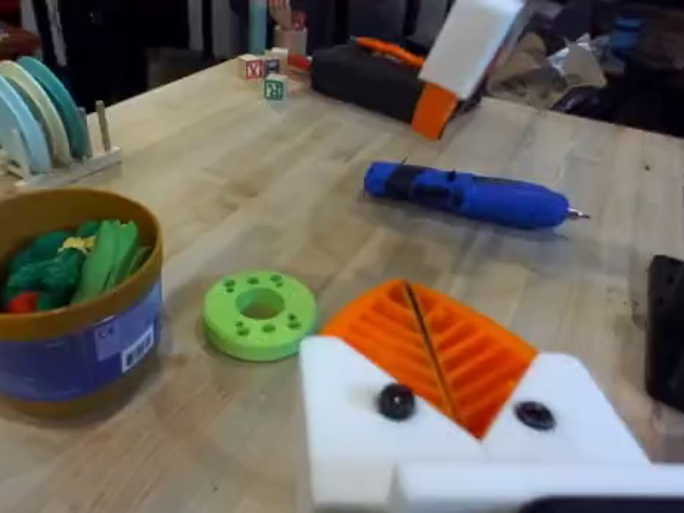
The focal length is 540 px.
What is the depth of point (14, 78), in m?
0.53
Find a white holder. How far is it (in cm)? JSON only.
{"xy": [2, 164], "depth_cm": 59.6}
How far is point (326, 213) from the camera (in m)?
0.57
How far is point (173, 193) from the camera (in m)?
0.58
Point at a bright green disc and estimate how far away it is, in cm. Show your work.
Location: (260, 307)
Opposite edges: (204, 316), (316, 316)
Apparent size = 316 − 204 = 112 px
Physical size ≈ 8.4 cm
Depth = focal length × physical size / apparent size = 540 × 8.4 / 112 = 40.5 cm
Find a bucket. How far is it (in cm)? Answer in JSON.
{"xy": [56, 358], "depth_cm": 29.6}
